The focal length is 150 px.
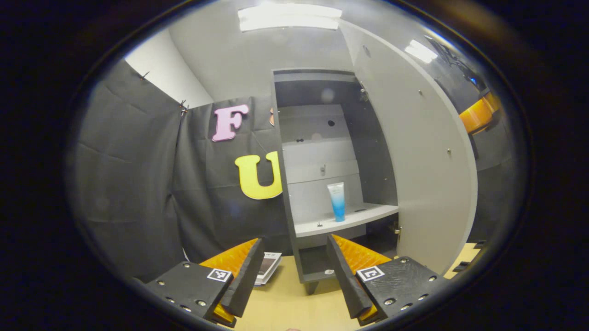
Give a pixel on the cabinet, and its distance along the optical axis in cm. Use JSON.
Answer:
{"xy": [318, 151], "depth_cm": 75.9}

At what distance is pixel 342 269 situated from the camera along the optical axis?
2.96 inches

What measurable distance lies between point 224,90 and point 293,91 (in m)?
2.238

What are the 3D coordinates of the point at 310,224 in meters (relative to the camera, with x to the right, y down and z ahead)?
(0.063, 0.226, 0.472)

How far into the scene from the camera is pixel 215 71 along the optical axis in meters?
1.562

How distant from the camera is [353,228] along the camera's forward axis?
66.1 cm

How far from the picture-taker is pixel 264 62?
5.290 ft

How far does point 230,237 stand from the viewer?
2.791ft

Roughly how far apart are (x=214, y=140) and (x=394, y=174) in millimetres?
1138

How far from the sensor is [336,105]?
0.826 meters

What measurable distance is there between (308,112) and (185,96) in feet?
5.787

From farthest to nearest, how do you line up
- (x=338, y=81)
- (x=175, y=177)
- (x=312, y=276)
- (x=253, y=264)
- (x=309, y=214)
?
(x=175, y=177)
(x=309, y=214)
(x=338, y=81)
(x=312, y=276)
(x=253, y=264)

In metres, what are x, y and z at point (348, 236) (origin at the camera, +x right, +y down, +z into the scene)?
(0.292, 0.415, 0.651)

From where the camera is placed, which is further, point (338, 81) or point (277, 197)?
point (277, 197)

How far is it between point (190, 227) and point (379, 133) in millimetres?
1299

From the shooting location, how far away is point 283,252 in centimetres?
86.8

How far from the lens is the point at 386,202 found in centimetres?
49.4
